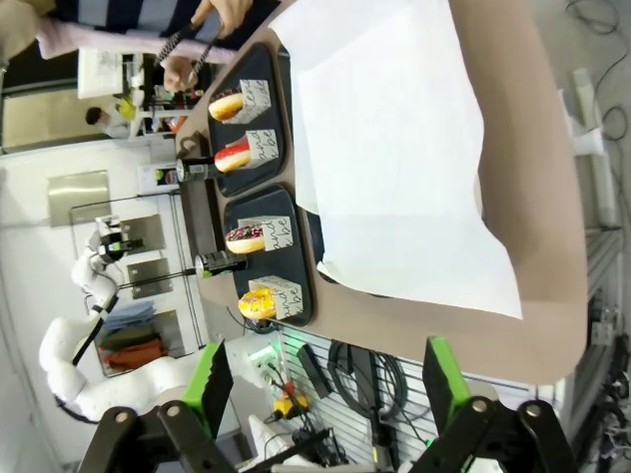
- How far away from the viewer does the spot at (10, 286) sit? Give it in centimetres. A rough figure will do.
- roughly 306cm
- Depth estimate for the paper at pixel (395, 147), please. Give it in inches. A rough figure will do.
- roughly 15in
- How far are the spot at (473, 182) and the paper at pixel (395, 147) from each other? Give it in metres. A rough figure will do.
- roughly 0.11m
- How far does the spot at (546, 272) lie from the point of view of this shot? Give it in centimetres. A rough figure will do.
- roughly 28cm
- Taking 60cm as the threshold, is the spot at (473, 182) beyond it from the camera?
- no
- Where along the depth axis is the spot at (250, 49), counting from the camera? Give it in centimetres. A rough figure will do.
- roughly 64cm
